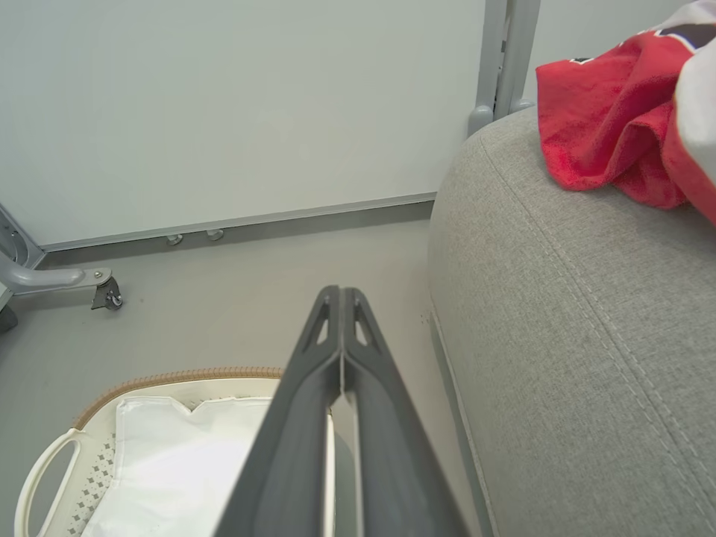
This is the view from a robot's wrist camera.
Prompt: For the log: distance between the spot at [461, 247] and the spot at [88, 448], in inches? No need to be exact.
Response: 19 inches

Prompt: What's the depth of the spot at [461, 247] in this frame, in inches? No need to be exact.
Response: 14 inches

Prompt: Is the gap between the camera and the spot at [559, 470] smaller than 5 inches?
Response: no

Prompt: Okay, how far behind the spot at [88, 448] does the spot at [377, 142] sit, in inches? No need to be exact.
Response: 12 inches

Prompt: The spot at [129, 221] and the spot at [59, 101]: which of them is farther from the lens?
Response: the spot at [129, 221]

